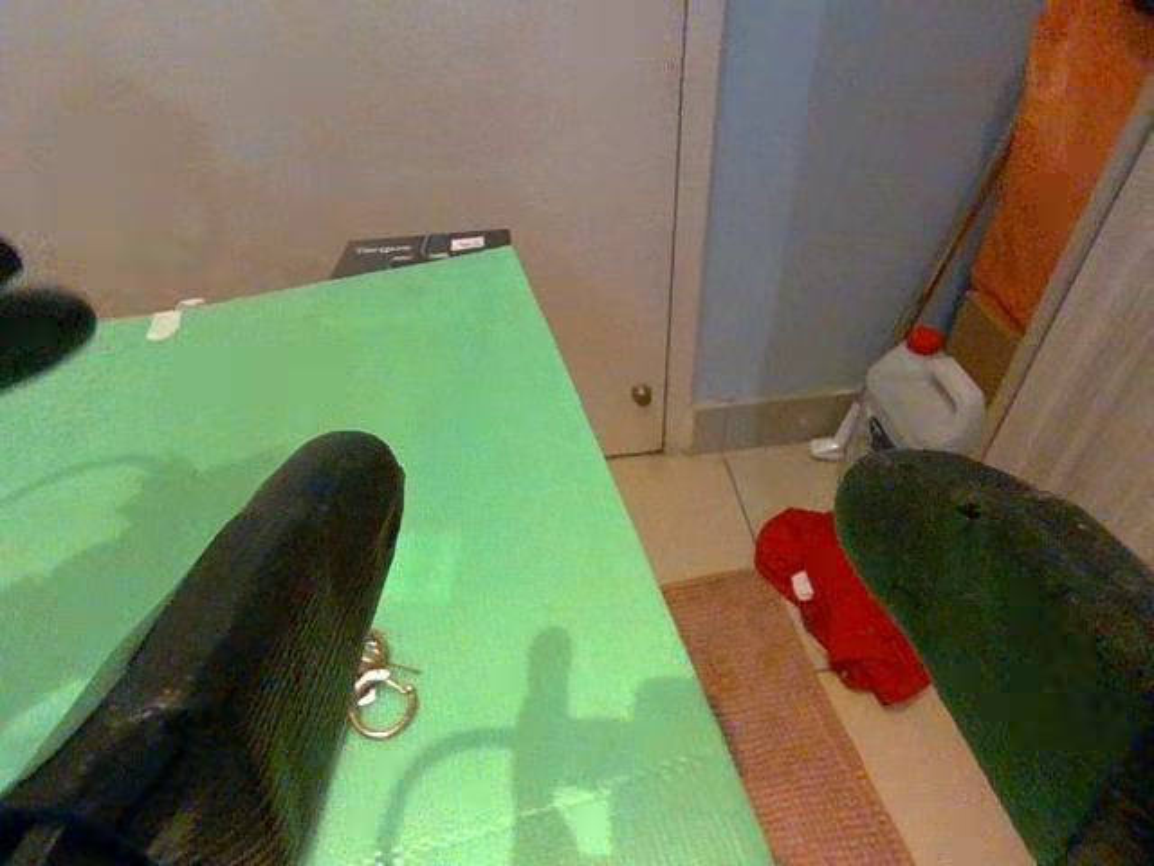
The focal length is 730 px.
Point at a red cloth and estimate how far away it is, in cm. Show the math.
Position in the image: (871, 654)
Opposite edges: (779, 516), (892, 703)
Size in pixels = sqrt((892 - 779)^2 + (703 - 516)^2) = 218 px
Real size: about 26.1 cm
Distance = focal length * real size / size in pixels = 730 * 26.1 / 218 = 87.4 cm
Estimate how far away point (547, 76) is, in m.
0.775
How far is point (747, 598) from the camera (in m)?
0.946
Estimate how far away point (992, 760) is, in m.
0.075
